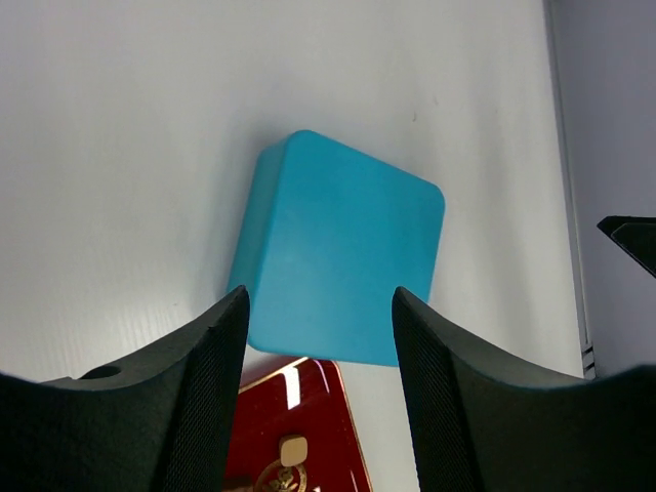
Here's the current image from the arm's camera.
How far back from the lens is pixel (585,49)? Approximately 25.4 in
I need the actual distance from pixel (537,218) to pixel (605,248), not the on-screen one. Approximately 7.8 in
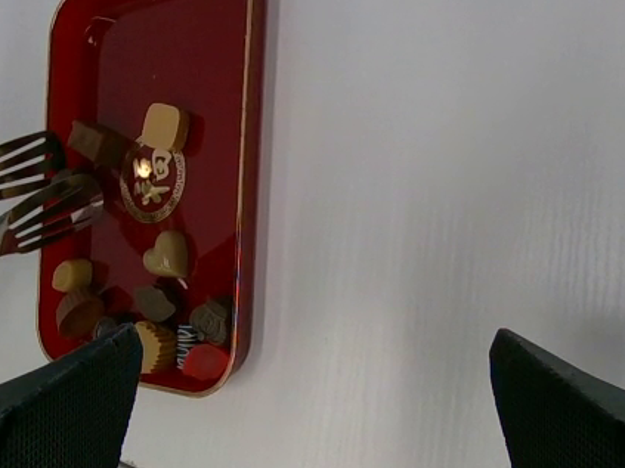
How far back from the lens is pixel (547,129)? Approximately 9.1 in
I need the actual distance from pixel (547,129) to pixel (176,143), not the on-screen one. Approximately 7.7 in
